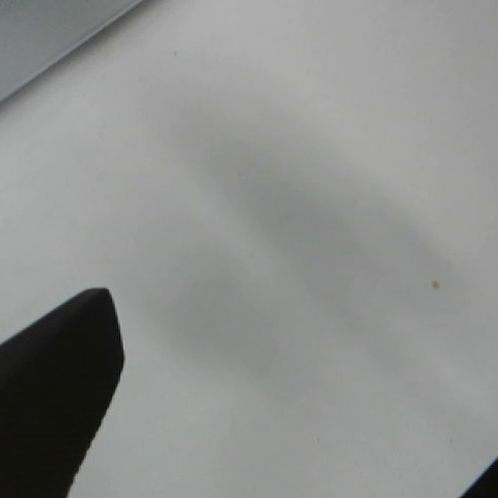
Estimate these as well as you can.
Question for the scene: gripper goes 0.4 m ahead in its facing direction — is the microwave at (x=35, y=36) still beyond it? Write 1 for yes and 0 for no.
Answer:
0
On which side, left or right, of the fingers is the microwave at (x=35, y=36)?
Answer:
left
Say whether I should move up or down, in my camera's view, to point at the microwave at (x=35, y=36).
Answer:
up
